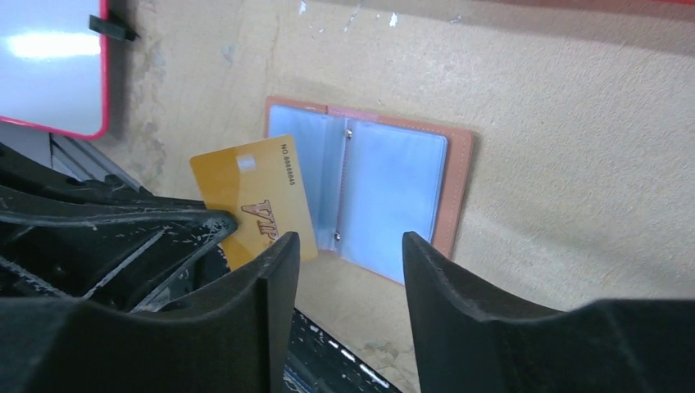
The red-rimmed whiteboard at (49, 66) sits 40.2 cm from the gripper's fingertips.
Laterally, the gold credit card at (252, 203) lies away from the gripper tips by 5.5 cm to the left.
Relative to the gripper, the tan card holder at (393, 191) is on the right.
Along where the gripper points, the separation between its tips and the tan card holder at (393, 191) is 5.9 cm.
